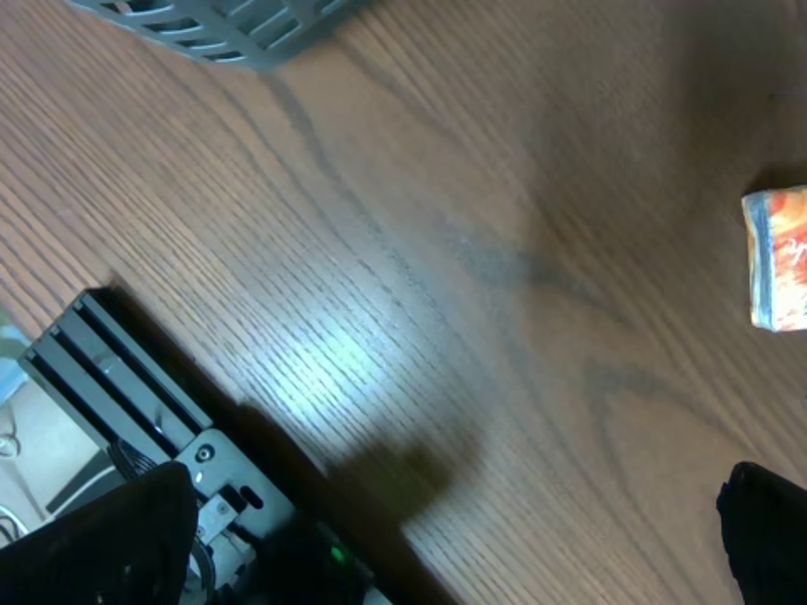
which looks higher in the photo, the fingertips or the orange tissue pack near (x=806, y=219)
The orange tissue pack near (x=806, y=219).
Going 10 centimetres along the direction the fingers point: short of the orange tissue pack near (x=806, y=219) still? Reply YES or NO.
YES.
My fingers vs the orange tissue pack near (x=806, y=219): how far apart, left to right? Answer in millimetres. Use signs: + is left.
-177
